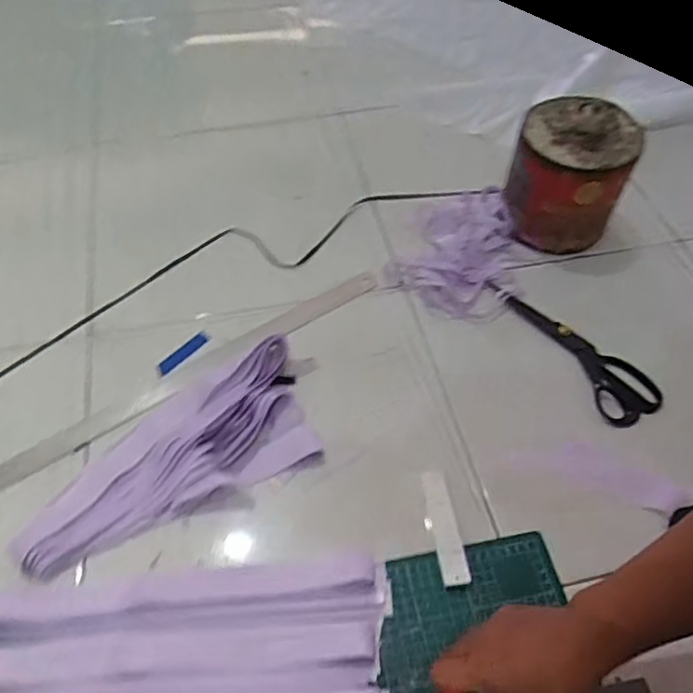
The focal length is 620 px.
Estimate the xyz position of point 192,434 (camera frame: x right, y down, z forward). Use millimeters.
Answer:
(-163, 93, 662)

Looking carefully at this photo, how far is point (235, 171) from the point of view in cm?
116.5

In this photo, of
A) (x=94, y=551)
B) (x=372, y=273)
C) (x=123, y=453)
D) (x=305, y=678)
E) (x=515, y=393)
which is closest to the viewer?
(x=305, y=678)

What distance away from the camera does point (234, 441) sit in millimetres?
657

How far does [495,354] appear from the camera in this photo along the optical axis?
29.78 inches

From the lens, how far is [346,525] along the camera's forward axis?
0.612 metres

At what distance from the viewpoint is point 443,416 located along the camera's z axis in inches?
27.98

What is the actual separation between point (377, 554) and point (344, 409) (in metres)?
0.164

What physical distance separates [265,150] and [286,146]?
54 millimetres

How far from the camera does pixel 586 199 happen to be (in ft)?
2.537

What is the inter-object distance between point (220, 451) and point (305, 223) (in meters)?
0.632

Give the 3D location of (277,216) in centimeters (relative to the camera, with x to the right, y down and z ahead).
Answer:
(-13.3, -24.9, 119.8)

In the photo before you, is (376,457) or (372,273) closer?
(376,457)

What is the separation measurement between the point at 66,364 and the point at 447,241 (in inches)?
19.86

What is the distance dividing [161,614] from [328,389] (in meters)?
0.281

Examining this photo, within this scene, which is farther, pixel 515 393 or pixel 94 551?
pixel 515 393

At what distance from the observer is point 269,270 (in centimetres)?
83.8

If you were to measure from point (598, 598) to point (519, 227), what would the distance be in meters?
0.508

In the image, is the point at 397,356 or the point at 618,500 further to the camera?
the point at 397,356

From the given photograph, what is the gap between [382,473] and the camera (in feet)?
2.158

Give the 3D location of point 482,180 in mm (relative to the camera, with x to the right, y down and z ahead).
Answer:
(257, -313, 1176)

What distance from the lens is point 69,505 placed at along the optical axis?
619 mm

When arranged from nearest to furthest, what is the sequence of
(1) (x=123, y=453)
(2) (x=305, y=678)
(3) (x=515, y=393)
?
1. (2) (x=305, y=678)
2. (1) (x=123, y=453)
3. (3) (x=515, y=393)
